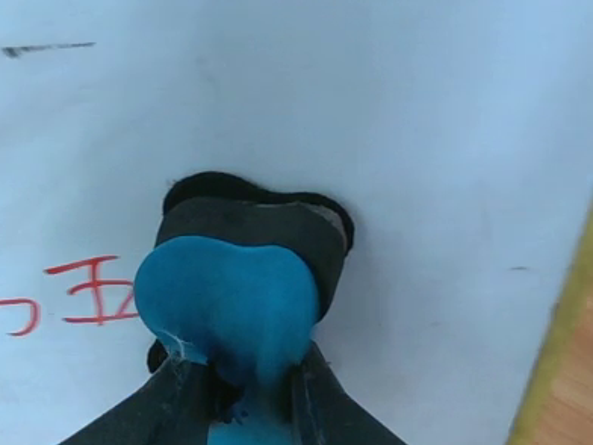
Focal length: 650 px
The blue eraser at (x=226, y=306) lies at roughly 12.3cm from the camera.
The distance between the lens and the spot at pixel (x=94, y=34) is 10.5cm.
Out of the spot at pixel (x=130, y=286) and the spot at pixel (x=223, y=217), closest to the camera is the spot at pixel (x=223, y=217).
